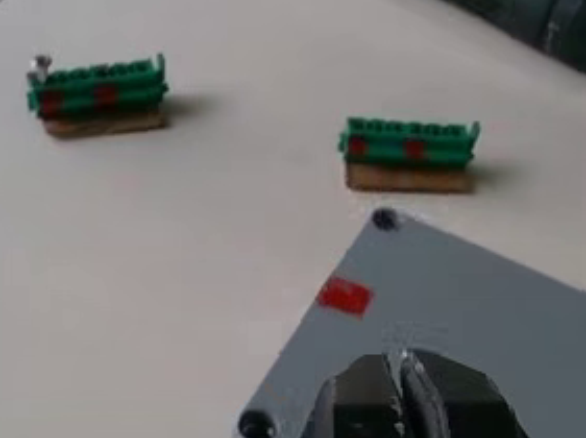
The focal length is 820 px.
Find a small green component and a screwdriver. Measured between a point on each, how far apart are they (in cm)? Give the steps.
Small green component: at (372, 142), depth ≈ 28.3 cm
Screwdriver: at (557, 3), depth ≈ 32.5 cm
Offset across the image ≈ 10.1 cm
Depth offset = 32.5 − 28.3 = 4.2 cm
Straight-line distance = √(offset across the image² + depth offset²) = √(10.1² + 4.2²) = 10.9 cm
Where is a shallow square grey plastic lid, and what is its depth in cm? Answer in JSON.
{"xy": [557, 347], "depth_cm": 18.4}
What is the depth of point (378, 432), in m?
0.073
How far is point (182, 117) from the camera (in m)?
0.300
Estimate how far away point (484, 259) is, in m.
0.198
